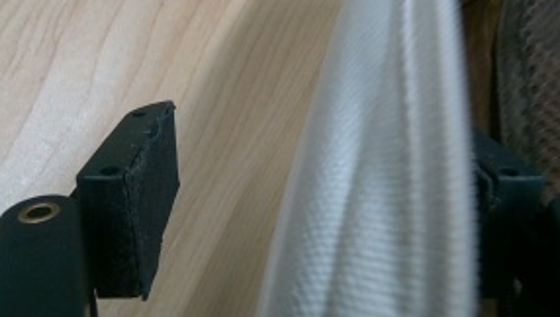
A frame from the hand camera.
Distance of the point at x=185, y=167 relative to the point at x=474, y=220, in m? 0.099
distance from camera to the point at x=496, y=122, in m? 0.138
is the camera less than 0.12 m away from the point at x=474, y=220
(Y/N) Y.
Tell me the distance from the camera to the point at x=185, y=167. Use m. 0.149
Using depth, how far is the point at x=214, y=274 from the point at x=496, y=122, in m? 0.102
Which sits closer to the camera, the point at x=22, y=120 or the point at x=194, y=14, in this frame? point at x=22, y=120
